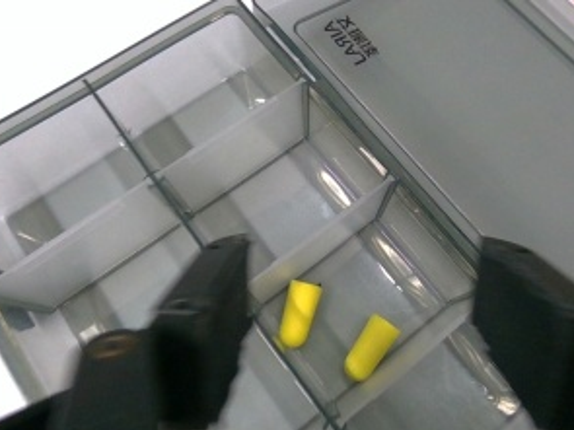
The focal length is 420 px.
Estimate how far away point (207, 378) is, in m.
0.069
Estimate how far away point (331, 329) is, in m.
0.165
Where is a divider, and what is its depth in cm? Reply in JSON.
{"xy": [216, 166], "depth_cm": 15.7}
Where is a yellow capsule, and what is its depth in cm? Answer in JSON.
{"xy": [380, 335], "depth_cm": 15.3}
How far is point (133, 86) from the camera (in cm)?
16.0
